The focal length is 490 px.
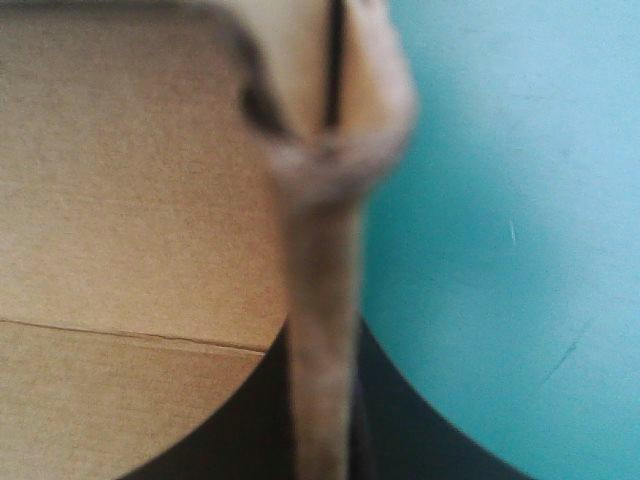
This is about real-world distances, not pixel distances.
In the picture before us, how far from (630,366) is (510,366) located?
45mm

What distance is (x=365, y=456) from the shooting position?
0.212 ft

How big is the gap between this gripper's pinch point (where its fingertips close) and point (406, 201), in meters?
0.113

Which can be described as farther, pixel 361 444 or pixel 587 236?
pixel 587 236

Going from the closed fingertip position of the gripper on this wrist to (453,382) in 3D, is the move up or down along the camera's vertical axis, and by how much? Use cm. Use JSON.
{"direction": "down", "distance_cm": 4.2}

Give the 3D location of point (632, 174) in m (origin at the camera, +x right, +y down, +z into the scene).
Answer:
(0.122, -0.016, 0.194)

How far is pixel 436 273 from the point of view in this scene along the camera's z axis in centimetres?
22.0

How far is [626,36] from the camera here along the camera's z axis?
0.190m

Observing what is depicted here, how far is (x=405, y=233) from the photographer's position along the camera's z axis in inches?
8.76

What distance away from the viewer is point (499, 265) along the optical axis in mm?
212

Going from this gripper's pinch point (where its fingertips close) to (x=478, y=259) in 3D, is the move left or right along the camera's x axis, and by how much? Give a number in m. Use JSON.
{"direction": "right", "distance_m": 0.068}

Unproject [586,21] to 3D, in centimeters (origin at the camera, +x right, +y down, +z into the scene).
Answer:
(10.4, -7.6, 19.4)

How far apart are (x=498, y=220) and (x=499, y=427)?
0.092 meters

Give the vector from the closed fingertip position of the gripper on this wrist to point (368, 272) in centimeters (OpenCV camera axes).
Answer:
(2.2, -0.6, 10.7)

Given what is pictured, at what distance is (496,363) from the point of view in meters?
0.217

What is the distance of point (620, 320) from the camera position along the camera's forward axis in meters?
0.201

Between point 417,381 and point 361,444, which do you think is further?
point 417,381

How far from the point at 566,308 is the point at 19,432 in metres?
0.230

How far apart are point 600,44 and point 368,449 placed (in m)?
0.190

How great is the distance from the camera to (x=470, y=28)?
0.208m

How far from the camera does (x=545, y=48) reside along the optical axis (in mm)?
199

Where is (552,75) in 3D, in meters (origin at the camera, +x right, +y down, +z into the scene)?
(0.093, -0.057, 0.200)

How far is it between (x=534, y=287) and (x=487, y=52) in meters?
0.100

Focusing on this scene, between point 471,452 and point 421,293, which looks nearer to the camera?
point 471,452

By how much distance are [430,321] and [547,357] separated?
0.162ft
